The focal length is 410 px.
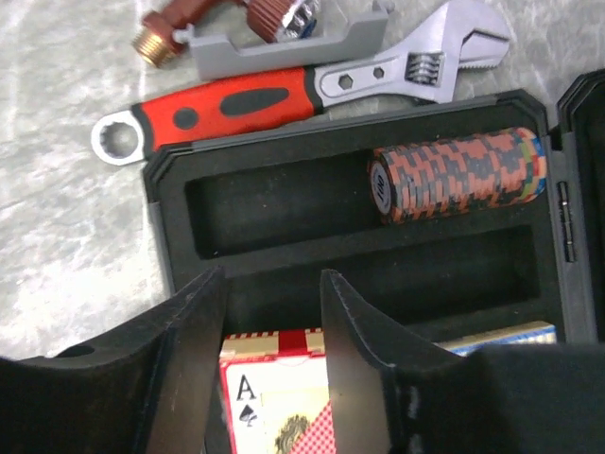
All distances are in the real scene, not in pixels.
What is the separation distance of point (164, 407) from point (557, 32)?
31.5 cm

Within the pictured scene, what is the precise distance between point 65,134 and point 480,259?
254mm

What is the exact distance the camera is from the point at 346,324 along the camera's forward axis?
0.092m

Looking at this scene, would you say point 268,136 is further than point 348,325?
Yes

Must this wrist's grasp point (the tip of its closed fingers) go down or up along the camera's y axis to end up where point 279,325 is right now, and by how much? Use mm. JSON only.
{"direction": "down", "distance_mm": 37}

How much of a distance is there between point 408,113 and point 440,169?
1.36 inches

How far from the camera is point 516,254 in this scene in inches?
9.21

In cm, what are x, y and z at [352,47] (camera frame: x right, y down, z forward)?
(2.7, -10.0, 22.8)

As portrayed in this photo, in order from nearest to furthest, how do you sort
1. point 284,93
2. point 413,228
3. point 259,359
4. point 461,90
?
1. point 259,359
2. point 413,228
3. point 284,93
4. point 461,90

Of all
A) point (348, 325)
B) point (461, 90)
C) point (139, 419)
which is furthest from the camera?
point (461, 90)

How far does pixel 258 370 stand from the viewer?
18.4 cm

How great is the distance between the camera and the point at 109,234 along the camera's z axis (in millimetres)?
244

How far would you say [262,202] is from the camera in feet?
0.733

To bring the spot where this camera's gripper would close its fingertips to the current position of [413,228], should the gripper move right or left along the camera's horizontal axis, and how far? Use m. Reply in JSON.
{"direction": "right", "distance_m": 0.067}

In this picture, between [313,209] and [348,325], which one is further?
[313,209]

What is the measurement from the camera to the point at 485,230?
21.5 cm

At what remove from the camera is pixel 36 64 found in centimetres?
23.3

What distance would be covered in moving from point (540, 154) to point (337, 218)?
10.4 centimetres

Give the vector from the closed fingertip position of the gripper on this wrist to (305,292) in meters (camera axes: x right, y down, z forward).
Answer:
(0.013, 0.018, 0.079)

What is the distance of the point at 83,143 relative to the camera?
0.239 metres

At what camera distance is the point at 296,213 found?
0.741ft

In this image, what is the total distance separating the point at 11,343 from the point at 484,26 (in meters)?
0.350

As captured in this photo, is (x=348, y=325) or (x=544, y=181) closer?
(x=348, y=325)

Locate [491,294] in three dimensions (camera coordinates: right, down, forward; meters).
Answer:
(0.107, 0.038, 0.237)

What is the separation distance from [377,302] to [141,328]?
6.51 inches

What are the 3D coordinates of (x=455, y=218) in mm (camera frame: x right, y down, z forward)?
(78, -5, 213)

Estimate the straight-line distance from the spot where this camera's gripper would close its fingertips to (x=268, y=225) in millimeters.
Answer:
78
